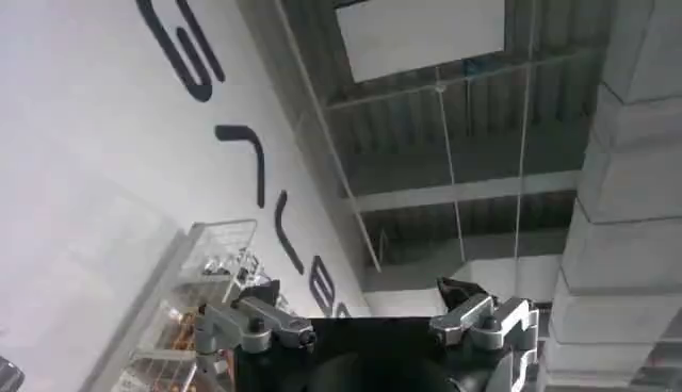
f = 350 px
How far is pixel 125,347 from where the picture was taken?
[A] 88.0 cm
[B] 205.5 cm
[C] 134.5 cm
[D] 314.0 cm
[A]
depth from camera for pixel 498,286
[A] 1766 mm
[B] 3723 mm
[B]
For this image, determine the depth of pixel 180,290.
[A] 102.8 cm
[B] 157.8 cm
[A]
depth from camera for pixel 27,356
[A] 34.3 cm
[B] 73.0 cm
[B]
